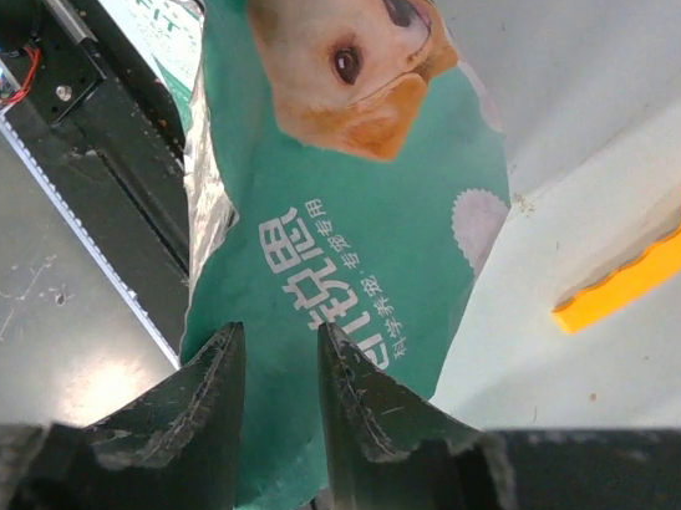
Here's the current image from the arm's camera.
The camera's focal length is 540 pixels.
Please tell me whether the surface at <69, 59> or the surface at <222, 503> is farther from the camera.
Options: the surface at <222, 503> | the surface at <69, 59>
the surface at <69, 59>
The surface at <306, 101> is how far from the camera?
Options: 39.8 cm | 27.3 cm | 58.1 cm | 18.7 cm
18.7 cm
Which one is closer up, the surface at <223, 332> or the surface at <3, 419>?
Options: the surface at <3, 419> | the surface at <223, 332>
the surface at <223, 332>
